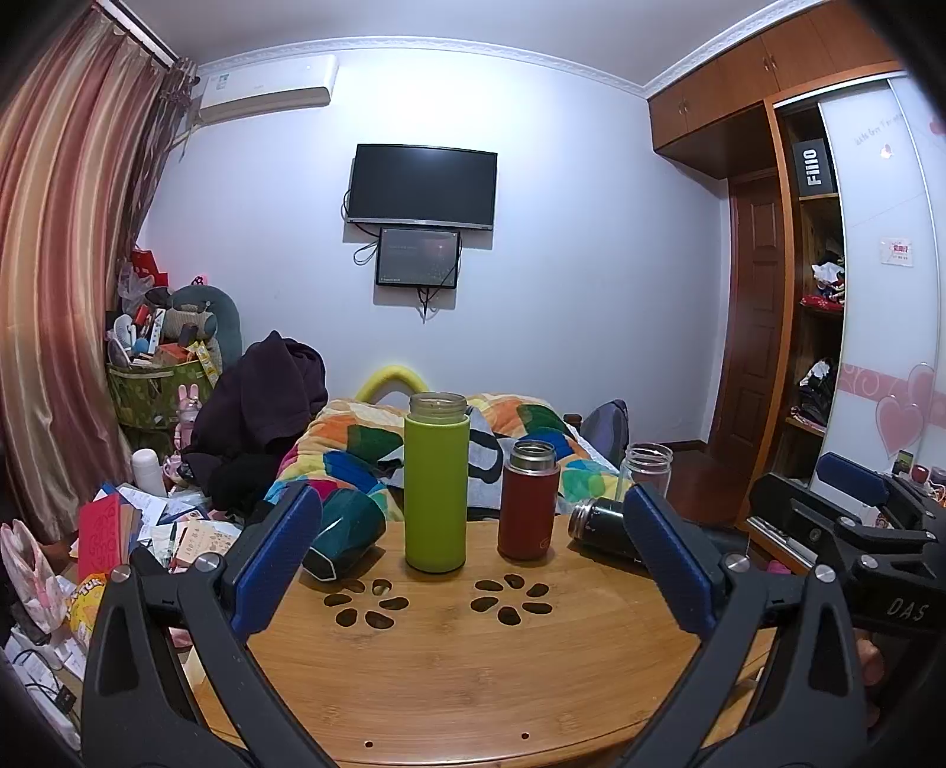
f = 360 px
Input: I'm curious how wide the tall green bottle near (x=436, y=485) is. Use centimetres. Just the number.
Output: 5.9
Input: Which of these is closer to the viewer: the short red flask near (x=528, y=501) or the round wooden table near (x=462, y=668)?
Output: round wooden table
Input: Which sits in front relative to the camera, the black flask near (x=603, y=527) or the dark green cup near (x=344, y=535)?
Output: dark green cup
